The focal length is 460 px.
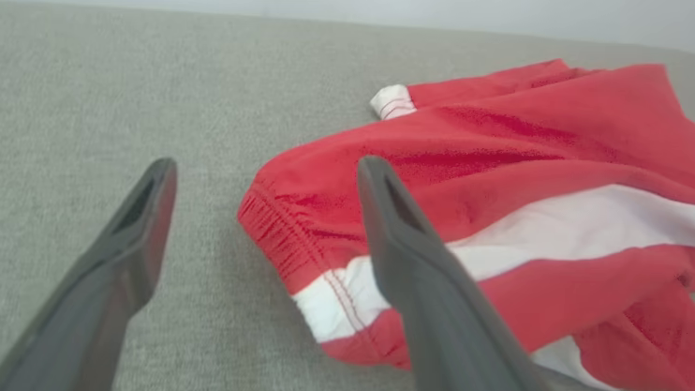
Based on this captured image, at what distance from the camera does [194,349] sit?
0.569 ft

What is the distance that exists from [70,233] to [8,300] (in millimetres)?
37

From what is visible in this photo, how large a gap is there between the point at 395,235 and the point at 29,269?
16.3 centimetres

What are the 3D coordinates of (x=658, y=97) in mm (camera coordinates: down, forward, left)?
(-56, 282, -174)

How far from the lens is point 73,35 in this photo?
278mm

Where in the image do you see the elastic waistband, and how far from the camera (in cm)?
[278,240], 16.7 cm

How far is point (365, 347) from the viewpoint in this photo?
0.518 ft

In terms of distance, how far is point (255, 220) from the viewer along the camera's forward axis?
0.174 m

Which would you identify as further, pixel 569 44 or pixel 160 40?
pixel 569 44

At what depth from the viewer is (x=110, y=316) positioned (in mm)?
71

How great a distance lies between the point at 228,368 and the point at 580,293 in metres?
0.134

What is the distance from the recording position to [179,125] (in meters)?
0.244

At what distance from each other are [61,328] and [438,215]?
16.5 cm

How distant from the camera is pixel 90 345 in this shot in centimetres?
6.4

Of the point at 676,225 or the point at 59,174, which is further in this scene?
the point at 676,225

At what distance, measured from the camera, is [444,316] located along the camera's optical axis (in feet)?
0.249

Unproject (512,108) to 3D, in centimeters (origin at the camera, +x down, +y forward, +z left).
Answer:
(-4.4, 24.3, -8.2)

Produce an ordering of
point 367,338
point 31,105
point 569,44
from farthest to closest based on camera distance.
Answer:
1. point 569,44
2. point 31,105
3. point 367,338
